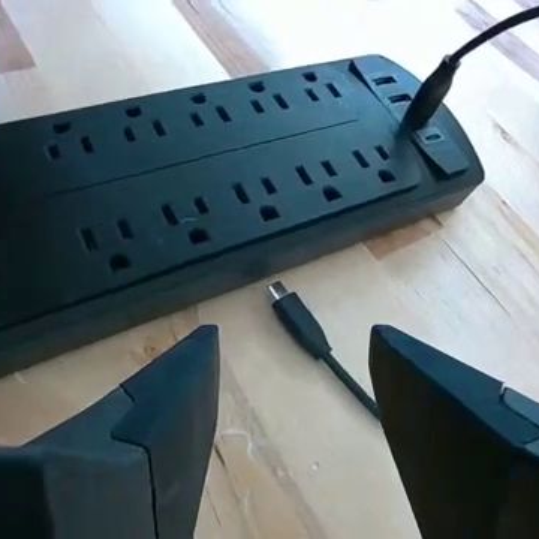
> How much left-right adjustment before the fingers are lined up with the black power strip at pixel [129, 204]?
left 6.6 cm
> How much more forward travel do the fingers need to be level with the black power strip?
9.5 cm
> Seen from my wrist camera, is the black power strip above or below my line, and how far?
up 1.1 cm
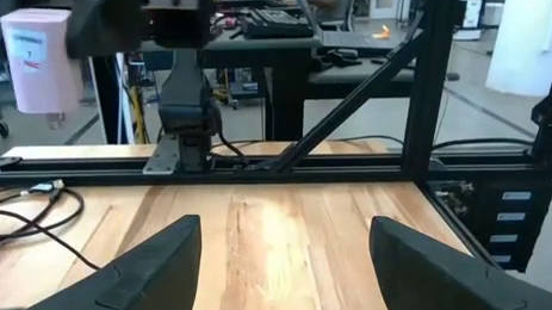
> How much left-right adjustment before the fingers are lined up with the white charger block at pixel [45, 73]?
left 10.6 cm
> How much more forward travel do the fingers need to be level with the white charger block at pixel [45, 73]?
8.6 cm
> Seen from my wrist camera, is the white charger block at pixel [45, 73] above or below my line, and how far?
up 3.4 cm
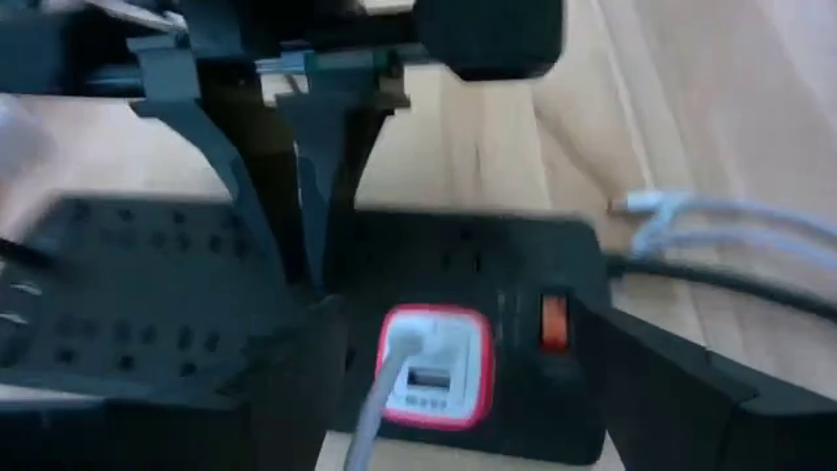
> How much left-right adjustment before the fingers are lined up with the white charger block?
left 0.4 cm
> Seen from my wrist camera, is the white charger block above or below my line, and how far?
down 2.6 cm
